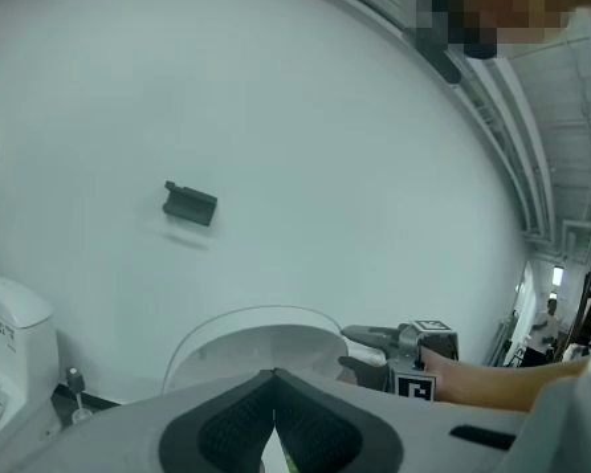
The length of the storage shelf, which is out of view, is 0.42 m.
Distance of the plain white wall near [235, 92] relative to the spot at [142, 219]? -> About 57.5 cm
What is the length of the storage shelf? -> The storage shelf is 0.42 m long.
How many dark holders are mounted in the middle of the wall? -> There is one dark holder mounted on the wall.
How far does the camera sit from the spot at [142, 219]? -> About 57.2 cm
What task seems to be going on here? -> Someone seems to be using hand-held grippers to work at a white toilet, perhaps lifting its lid or cleaning it.
Tell me how far into the scene the spot at [440, 312] sits, measured from the camera. -> About 122.8 cm
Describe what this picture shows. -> A wide-angle view shows a pale wall with a small dark holder on it, white bathroom-like fixtures below, dark gripper fingers at the bottom edge, and an arm with another gripper carrying black-and-white markers on the right.
What is the depth value of the plain white wall near [235, 92]? -> About 67.0 cm
